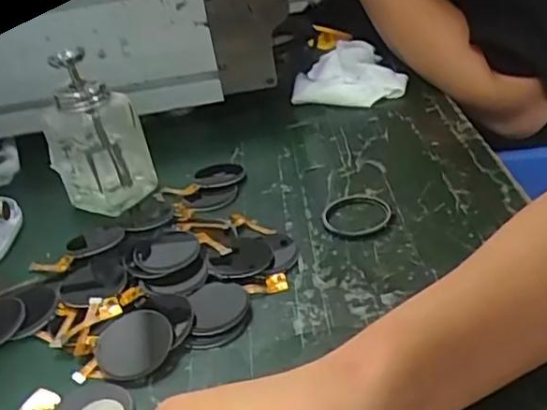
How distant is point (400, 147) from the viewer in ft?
1.611

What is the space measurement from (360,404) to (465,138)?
324mm

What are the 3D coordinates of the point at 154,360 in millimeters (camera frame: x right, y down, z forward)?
(-63, 82, 329)

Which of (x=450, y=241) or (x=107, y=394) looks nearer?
(x=107, y=394)

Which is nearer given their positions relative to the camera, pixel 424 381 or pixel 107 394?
pixel 424 381

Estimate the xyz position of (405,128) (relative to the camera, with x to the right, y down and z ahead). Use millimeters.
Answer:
(109, -63, 514)

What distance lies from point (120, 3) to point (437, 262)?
319 mm

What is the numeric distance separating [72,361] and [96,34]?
27.2 centimetres

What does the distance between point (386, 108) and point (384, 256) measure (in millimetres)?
207

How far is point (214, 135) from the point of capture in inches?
21.87

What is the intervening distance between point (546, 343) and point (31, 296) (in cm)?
28.9

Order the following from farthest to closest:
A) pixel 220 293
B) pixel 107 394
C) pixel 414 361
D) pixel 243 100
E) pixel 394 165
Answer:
1. pixel 243 100
2. pixel 394 165
3. pixel 220 293
4. pixel 107 394
5. pixel 414 361

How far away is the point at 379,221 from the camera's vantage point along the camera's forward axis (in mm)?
405

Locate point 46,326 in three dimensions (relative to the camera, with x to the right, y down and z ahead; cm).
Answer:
(-13.2, 7.1, 36.6)

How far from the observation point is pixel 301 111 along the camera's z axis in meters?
0.568

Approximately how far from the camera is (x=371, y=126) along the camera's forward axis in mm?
526

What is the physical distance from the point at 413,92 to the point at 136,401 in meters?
0.382

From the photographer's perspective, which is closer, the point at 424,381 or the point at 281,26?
the point at 424,381

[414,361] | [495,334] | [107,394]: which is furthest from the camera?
[107,394]

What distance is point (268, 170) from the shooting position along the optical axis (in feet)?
1.588

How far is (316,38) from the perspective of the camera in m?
0.684

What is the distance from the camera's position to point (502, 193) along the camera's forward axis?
41.6cm

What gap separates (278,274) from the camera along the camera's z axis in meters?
0.374
